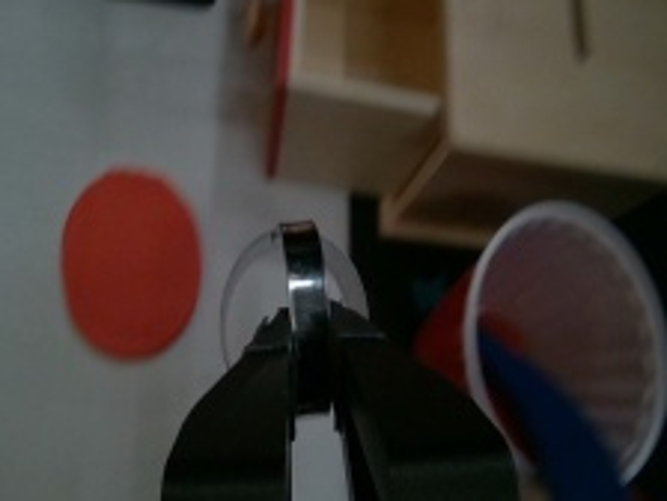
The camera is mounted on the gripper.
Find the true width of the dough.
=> 9.0 cm
